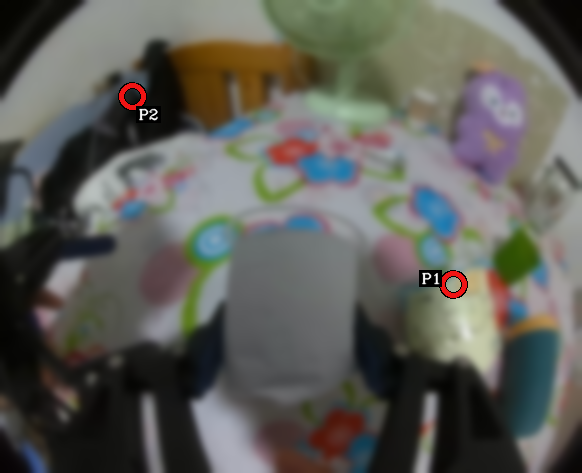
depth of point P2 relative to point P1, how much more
approx. 38.5 centimeters
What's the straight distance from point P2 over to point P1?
approx. 89.8 centimeters
